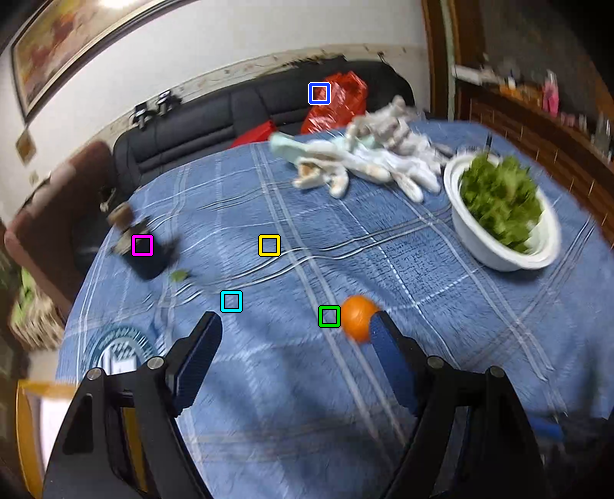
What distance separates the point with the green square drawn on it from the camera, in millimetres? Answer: 181 mm.
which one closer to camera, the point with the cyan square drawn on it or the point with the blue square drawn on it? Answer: The point with the cyan square drawn on it.
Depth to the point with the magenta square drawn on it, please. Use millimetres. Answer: 232 mm.
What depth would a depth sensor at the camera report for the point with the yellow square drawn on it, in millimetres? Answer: 246 mm.
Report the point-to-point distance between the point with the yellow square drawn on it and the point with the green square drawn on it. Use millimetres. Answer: 103 mm.
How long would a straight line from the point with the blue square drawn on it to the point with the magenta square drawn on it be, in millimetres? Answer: 920 mm.
